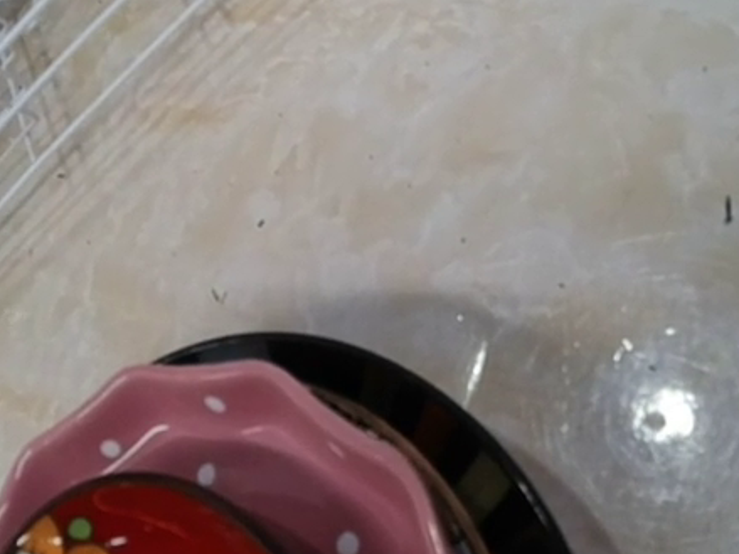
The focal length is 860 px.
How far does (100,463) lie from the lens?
0.823 ft

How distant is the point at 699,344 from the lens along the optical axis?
8.89 inches

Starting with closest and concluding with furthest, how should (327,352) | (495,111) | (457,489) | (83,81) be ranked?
1. (457,489)
2. (327,352)
3. (495,111)
4. (83,81)

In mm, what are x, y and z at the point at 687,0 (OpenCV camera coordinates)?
(102, -88, 261)

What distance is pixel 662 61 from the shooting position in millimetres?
259

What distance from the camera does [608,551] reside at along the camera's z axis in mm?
219

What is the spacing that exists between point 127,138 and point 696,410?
10.78 inches

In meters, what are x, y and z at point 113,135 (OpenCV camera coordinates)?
(-0.119, -0.067, 0.388)

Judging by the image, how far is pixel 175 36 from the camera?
38.9 centimetres

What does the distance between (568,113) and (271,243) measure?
0.116 metres

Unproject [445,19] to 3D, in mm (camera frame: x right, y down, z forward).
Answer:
(28, -94, 309)

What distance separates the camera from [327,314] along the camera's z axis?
291 mm

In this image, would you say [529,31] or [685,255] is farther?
[529,31]

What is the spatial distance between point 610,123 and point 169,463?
0.168 meters

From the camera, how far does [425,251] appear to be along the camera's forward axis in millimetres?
280

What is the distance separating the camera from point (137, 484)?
0.213 meters

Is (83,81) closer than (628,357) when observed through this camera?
No

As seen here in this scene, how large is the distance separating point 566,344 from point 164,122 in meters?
0.214

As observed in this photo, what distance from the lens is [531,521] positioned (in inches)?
7.52

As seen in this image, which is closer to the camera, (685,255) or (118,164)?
(685,255)

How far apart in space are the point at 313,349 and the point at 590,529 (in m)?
0.090

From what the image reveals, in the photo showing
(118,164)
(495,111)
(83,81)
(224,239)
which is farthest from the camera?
(83,81)
